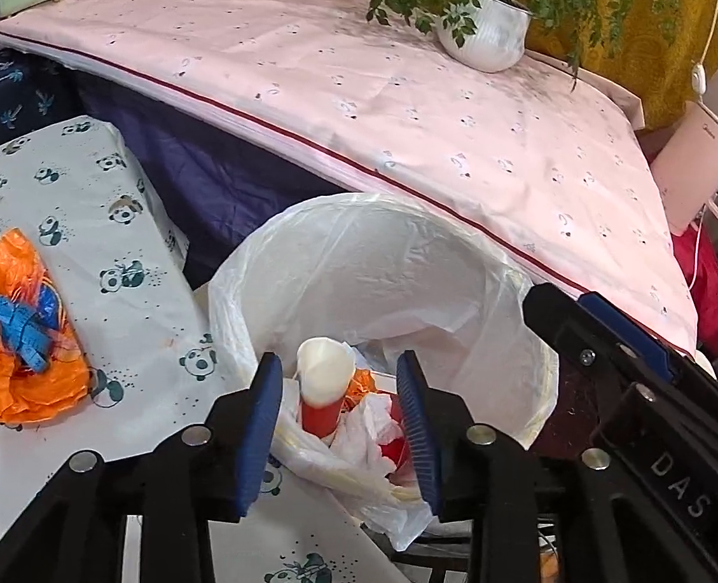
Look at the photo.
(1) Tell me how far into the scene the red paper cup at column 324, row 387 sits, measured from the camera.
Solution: It's 305 millimetres away.
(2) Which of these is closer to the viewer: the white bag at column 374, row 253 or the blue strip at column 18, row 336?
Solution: The blue strip, by the look of it.
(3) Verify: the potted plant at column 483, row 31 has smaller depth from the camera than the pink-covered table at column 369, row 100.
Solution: No.
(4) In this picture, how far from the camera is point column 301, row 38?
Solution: About 474 millimetres.
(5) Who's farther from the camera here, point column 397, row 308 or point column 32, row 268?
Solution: My answer is point column 397, row 308.
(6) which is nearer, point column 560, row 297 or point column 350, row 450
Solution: That would be point column 560, row 297.
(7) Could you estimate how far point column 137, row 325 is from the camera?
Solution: That's 227 millimetres.
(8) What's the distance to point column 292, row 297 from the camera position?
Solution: Around 381 millimetres.
